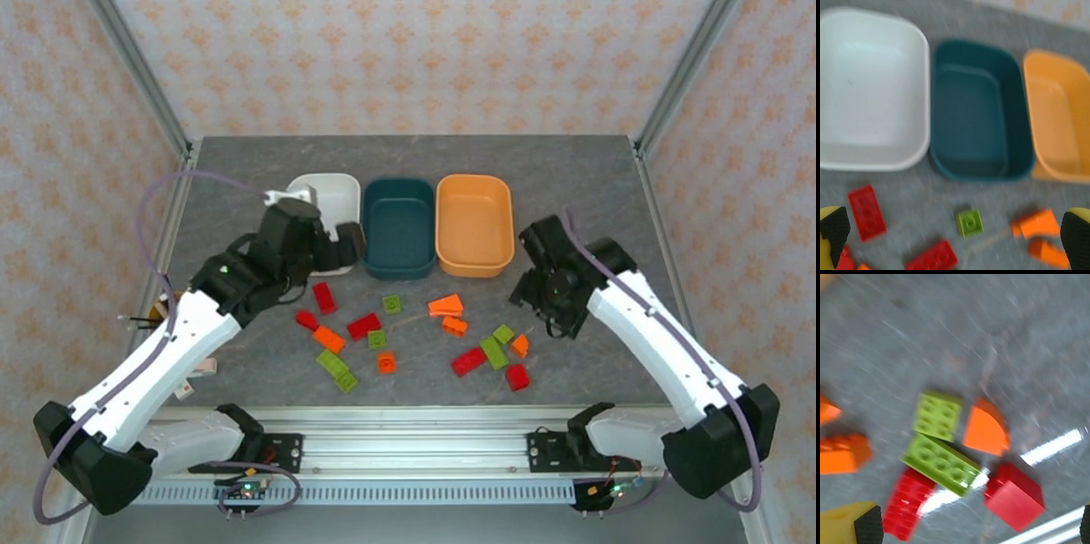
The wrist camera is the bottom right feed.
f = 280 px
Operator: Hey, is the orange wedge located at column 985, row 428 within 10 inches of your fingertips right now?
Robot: yes
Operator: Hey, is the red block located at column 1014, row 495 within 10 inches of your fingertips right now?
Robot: yes
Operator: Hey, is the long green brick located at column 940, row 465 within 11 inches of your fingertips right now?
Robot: yes
